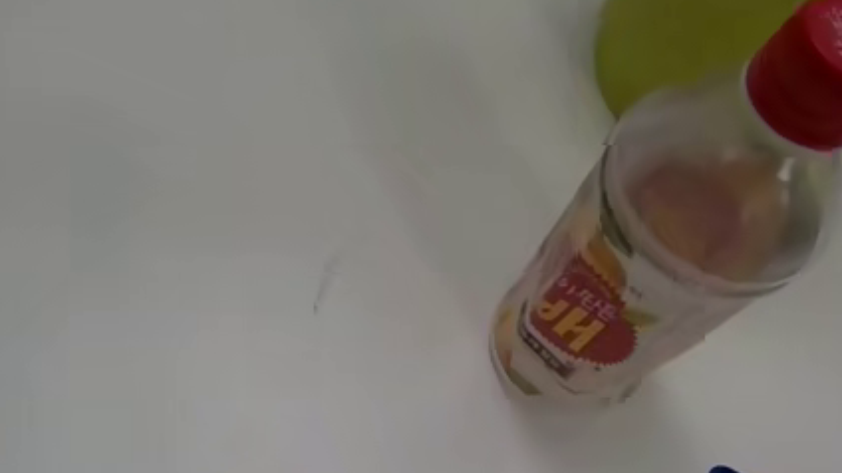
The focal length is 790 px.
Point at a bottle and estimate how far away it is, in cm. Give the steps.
Position in the image: (686, 213)
Opposite edges: (638, 106), (768, 291)
Apparent size = √((768 − 638)² + (291 − 106)²) = 226 px
True size ≈ 6.3 cm
Distance from the camera = focal length × true size ÷ apparent size = 790 × 6.3 ÷ 226 = 22.0 cm
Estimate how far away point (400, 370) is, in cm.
33.3
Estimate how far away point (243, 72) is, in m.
0.382
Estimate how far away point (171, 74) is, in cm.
37.1
